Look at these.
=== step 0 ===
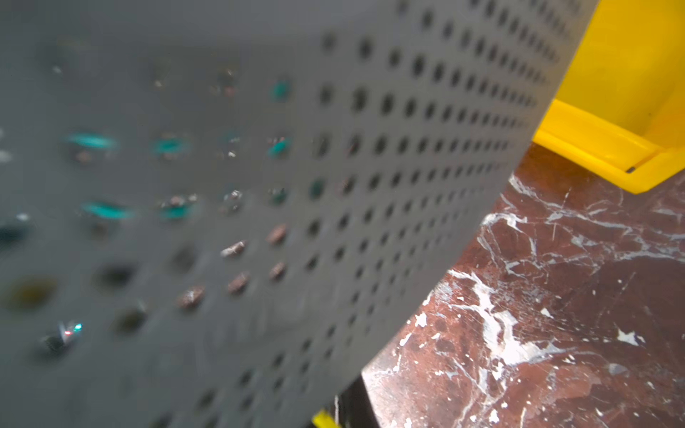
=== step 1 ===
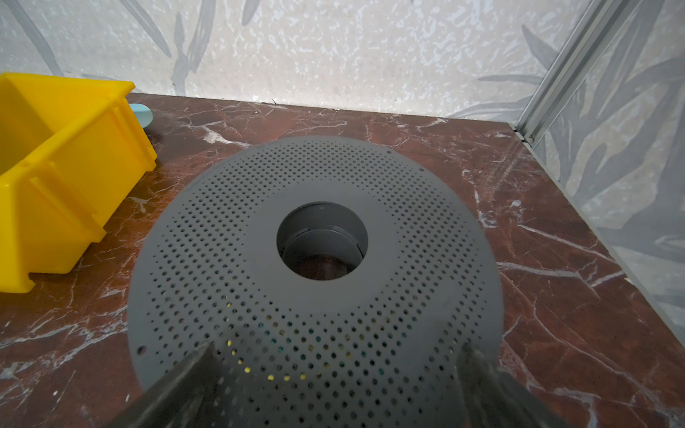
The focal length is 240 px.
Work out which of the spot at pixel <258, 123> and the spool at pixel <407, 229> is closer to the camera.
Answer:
spool at pixel <407, 229>
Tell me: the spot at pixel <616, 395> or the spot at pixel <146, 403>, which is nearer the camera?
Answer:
spot at pixel <146, 403>
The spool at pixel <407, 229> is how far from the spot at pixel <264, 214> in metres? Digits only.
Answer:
0.090
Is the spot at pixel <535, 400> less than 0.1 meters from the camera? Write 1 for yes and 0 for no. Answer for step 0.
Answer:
0
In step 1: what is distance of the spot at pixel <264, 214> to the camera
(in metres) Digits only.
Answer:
0.152
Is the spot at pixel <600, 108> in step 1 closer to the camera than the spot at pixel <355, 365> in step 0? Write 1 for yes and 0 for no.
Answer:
0
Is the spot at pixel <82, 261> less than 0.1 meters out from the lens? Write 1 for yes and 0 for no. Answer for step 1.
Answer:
0
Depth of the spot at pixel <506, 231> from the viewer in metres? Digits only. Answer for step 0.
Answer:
0.208
